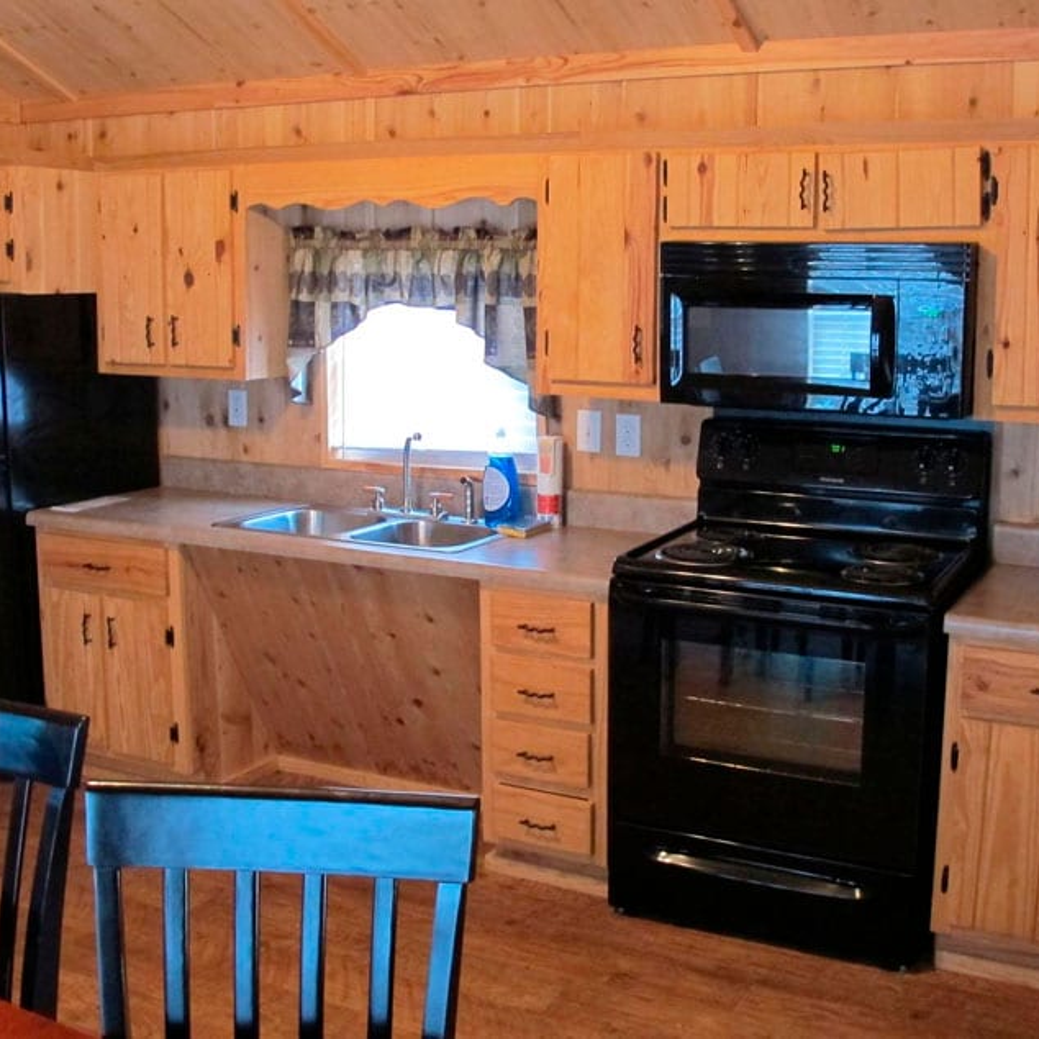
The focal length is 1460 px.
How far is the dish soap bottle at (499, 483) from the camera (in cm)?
411.3
